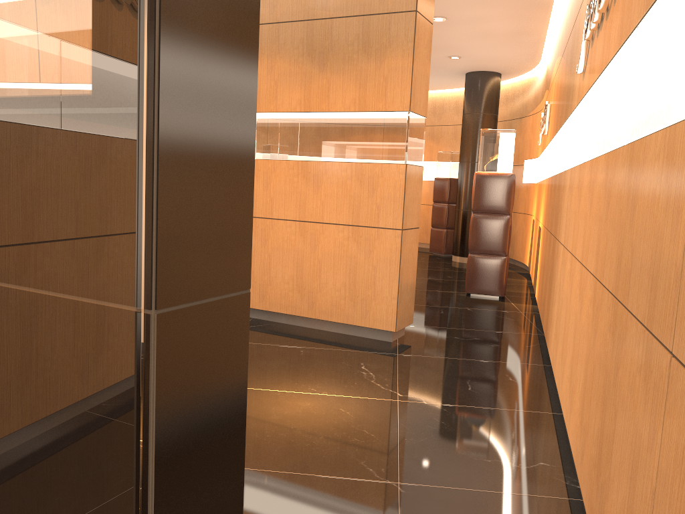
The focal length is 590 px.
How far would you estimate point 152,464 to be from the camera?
1.48 metres

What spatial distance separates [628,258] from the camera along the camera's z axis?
1.83 metres

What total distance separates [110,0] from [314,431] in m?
2.33

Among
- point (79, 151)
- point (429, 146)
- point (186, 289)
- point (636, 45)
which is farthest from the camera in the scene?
point (429, 146)

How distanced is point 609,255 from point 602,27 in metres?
1.38

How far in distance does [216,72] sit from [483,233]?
5875mm

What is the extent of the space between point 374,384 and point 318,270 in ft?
4.90

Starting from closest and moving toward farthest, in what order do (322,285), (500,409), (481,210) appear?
(500,409) < (322,285) < (481,210)

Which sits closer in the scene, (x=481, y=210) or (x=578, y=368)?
(x=578, y=368)

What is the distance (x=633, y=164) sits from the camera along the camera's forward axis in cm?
188

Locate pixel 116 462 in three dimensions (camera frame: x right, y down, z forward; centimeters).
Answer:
(-53, 48, 138)

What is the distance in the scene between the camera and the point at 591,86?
126 inches

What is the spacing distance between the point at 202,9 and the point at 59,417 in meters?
1.00

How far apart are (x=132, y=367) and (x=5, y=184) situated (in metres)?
0.56

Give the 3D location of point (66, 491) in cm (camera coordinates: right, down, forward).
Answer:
(-57, 48, 122)

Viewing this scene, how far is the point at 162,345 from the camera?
4.81ft

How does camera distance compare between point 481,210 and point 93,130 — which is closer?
point 93,130

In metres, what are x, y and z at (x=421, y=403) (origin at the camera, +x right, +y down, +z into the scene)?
(0.47, 0.87, 3.51)

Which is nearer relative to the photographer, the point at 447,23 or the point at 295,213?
the point at 295,213

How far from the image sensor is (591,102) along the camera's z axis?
3.14 meters

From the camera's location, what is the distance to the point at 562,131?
4.92 meters

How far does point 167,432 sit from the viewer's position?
1.51 metres

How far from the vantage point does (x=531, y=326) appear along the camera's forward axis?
5741 mm
